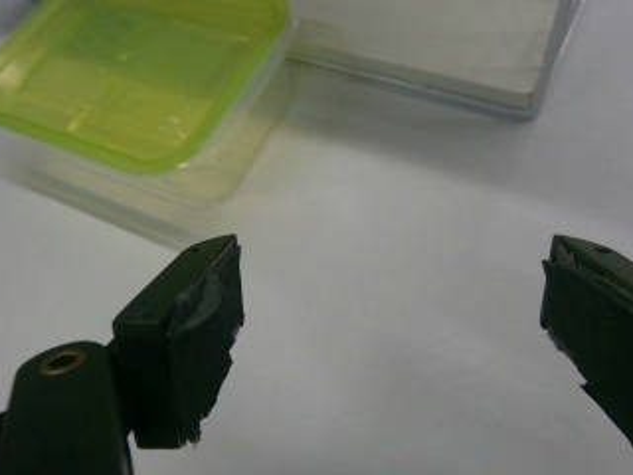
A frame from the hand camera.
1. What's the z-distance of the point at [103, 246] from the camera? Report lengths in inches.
It's 9 in away.
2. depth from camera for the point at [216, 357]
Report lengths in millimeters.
I'd say 84 mm.
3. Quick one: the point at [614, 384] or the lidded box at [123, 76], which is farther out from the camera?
The lidded box at [123, 76], I'd say.
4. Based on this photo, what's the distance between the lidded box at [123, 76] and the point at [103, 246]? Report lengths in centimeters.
Just about 10 cm.
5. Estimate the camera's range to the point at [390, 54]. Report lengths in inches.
Roughly 9 in.
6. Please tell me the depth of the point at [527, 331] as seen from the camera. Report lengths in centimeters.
Looks like 16 cm.
